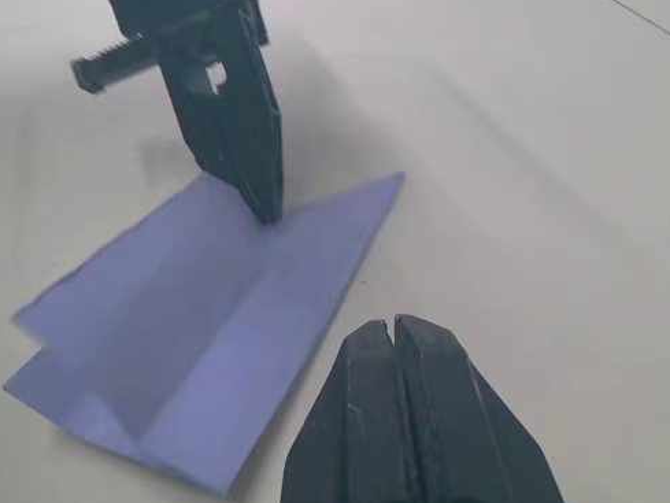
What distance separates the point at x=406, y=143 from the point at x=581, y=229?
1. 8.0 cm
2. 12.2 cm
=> 1
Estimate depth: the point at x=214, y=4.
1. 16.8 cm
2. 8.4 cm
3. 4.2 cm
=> 1
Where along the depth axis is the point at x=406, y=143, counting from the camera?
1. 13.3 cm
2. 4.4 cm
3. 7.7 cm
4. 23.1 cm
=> 4
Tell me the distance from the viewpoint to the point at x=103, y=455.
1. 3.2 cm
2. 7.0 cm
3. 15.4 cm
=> 3
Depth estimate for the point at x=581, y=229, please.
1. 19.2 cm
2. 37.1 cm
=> 1
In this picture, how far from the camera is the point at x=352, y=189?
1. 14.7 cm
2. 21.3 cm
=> 2
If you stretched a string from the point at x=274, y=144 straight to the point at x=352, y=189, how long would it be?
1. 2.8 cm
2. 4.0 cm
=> 2
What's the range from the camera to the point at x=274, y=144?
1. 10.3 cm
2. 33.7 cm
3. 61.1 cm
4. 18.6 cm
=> 4
